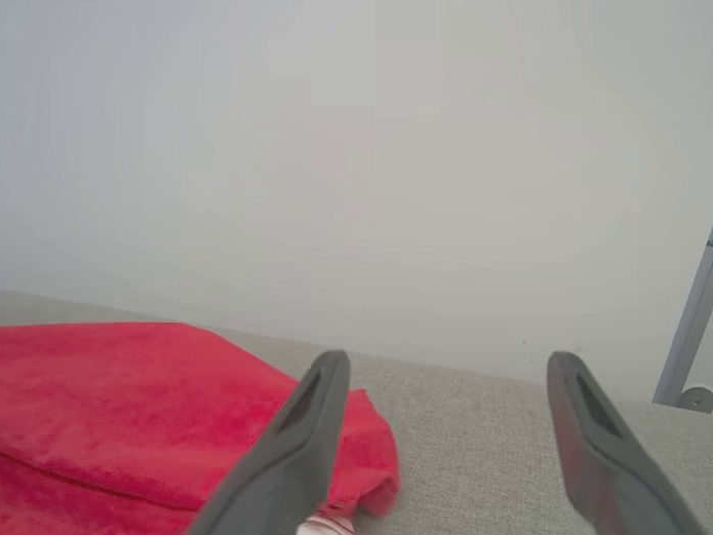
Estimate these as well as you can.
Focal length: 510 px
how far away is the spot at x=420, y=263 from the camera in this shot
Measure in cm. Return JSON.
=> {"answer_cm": 57.3}
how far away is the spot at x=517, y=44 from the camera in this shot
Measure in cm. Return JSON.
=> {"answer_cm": 46.6}
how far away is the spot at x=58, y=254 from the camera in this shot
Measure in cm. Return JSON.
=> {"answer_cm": 69.5}
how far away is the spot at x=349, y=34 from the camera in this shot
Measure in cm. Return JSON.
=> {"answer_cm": 50.5}
